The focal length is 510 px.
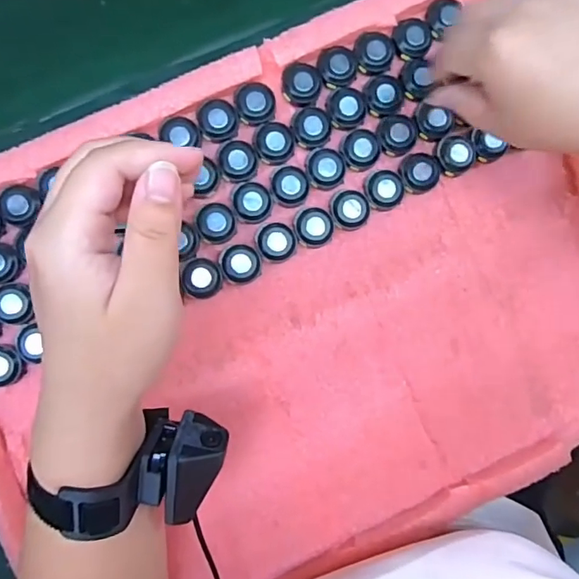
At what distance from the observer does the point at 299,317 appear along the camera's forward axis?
1.255 ft

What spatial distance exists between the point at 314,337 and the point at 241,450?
0.331ft

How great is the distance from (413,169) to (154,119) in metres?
0.193

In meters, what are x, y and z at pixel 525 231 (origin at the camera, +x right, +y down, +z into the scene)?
(0.186, -0.045, 0.401)

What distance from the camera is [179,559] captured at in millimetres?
364

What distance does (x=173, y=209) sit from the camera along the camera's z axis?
19.7 cm

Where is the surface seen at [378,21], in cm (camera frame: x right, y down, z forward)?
(6.7, -20.1, 39.0)

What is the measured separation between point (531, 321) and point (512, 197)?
9.9 cm

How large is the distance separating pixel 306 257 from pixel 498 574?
23.6 centimetres

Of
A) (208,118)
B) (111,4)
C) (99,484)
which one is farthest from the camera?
(111,4)

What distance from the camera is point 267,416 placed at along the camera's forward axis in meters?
0.375

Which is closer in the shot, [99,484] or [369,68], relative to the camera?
[99,484]

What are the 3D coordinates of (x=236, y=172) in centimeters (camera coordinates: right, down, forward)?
(-3.9, -8.5, 37.3)

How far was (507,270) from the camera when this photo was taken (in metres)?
0.398

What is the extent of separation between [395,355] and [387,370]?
0.042 feet

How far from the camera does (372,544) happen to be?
362 millimetres

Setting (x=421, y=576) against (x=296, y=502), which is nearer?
(x=421, y=576)

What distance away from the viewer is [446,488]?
1.235 ft

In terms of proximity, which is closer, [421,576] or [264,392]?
[421,576]

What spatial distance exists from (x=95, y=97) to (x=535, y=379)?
16.28 inches

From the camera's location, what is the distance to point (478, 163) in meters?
0.403

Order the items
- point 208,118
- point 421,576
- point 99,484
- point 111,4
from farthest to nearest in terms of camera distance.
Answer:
point 111,4
point 208,118
point 421,576
point 99,484

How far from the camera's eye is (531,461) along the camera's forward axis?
1.243ft
